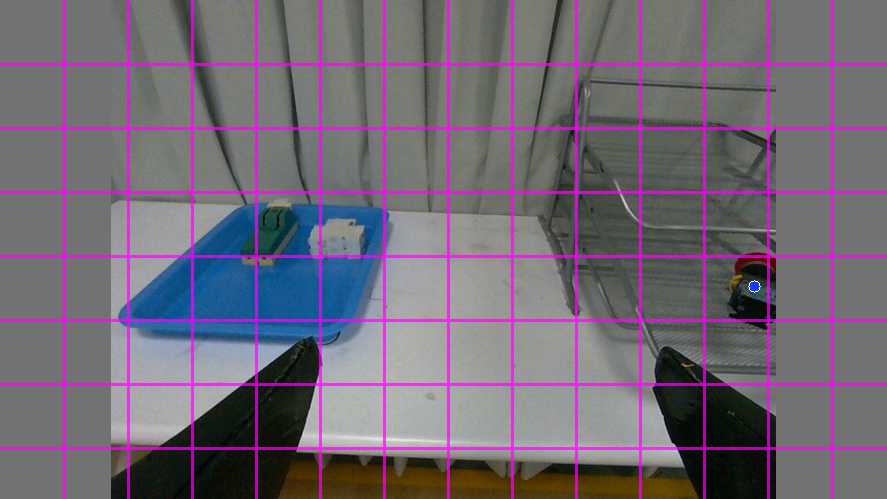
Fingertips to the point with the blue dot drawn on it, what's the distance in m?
0.391
